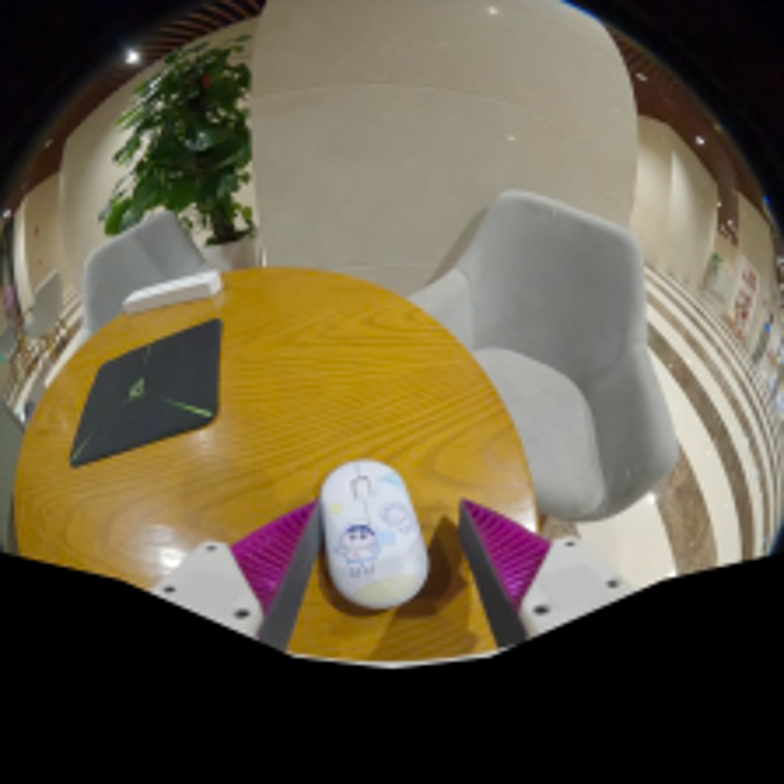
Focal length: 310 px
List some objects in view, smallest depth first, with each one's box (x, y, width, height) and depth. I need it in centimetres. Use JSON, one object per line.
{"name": "white rectangular box", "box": [122, 270, 98, 45], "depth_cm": 41.9}
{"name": "grey chair", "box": [410, 192, 269, 330], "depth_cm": 76.6}

